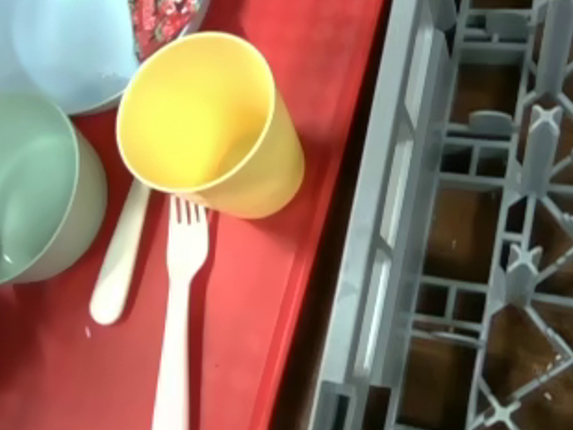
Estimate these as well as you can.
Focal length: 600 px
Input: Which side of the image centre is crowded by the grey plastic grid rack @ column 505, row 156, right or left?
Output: Right.
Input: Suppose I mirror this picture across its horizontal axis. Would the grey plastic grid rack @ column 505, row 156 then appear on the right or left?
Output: Right.
